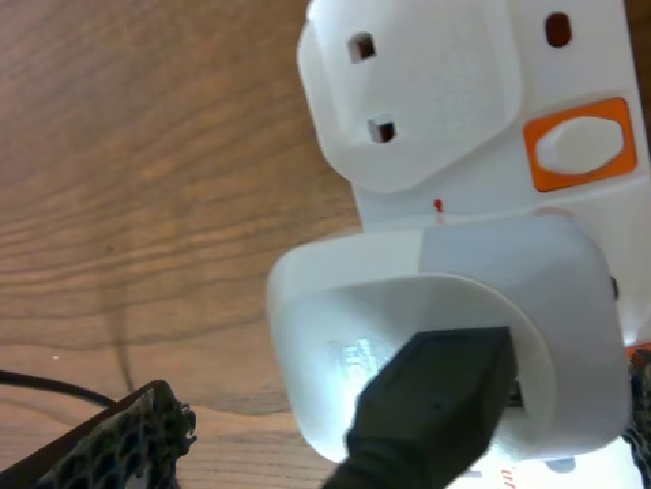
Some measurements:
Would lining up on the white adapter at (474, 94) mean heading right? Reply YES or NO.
YES
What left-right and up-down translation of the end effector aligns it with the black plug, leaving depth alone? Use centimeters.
0.6 centimeters right; 3.4 centimeters up
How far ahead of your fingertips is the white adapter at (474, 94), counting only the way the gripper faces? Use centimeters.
2.4 centimeters
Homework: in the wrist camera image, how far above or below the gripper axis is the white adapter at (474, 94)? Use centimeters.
6.1 centimeters up
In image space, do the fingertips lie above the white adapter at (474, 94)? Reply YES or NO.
NO
